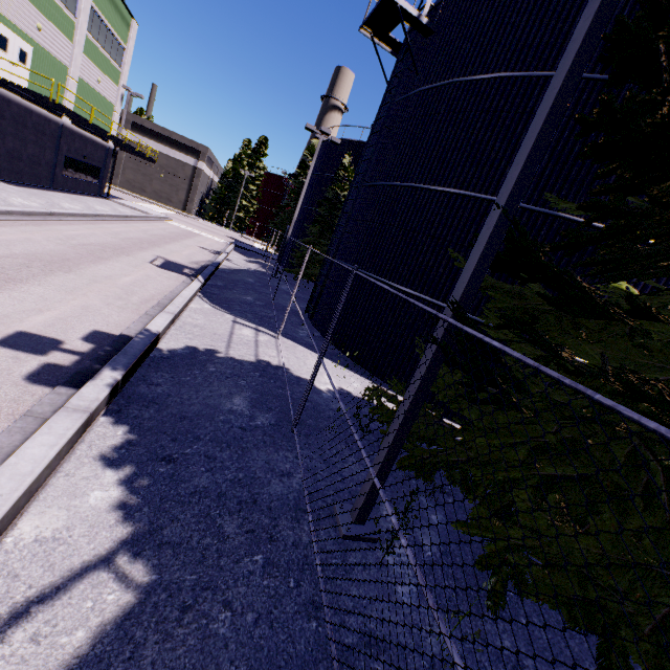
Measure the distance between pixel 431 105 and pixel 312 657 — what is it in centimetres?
1311

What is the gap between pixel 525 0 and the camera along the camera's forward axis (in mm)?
8781

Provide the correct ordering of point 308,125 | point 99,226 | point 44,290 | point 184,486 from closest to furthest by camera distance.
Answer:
point 184,486 → point 44,290 → point 99,226 → point 308,125

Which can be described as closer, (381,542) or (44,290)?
(381,542)

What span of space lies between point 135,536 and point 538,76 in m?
12.4

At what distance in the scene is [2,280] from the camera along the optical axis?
25.6ft

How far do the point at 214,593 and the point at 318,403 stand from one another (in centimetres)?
461

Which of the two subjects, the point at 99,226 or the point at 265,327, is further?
the point at 99,226

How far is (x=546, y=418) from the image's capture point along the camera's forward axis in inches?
125

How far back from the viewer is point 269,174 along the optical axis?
6238cm

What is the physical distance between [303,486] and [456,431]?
245 centimetres

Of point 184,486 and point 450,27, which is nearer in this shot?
point 184,486

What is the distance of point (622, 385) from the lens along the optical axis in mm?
2104

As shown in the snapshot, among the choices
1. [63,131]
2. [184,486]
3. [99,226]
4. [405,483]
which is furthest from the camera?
[63,131]

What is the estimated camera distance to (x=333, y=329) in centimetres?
561

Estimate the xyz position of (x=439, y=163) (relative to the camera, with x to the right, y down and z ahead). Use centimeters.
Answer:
(314, -516, 1010)

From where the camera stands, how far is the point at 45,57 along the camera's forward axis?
20.4 metres

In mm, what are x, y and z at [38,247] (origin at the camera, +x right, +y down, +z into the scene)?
(-9766, -2876, 11023)

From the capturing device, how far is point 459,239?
9.54m

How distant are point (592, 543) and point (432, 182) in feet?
31.8

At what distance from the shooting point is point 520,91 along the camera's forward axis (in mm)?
8727

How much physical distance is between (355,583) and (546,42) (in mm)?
12256

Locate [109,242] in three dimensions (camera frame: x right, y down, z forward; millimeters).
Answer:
(-10517, -4319, 15617)
